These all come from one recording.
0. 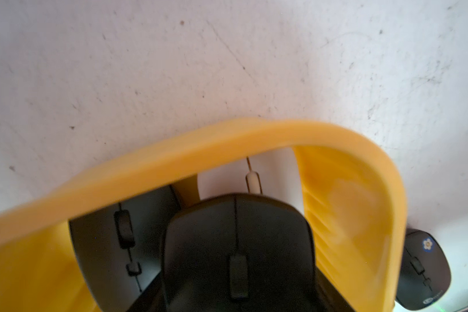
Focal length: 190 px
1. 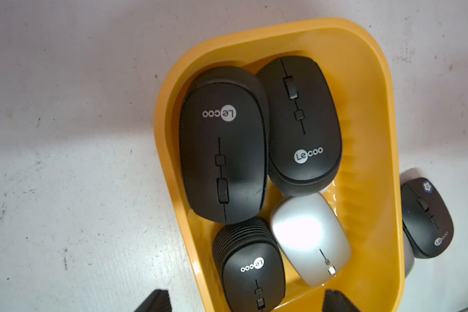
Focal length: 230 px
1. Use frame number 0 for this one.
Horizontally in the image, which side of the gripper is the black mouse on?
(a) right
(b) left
a
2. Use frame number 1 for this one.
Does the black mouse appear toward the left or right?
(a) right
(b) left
a
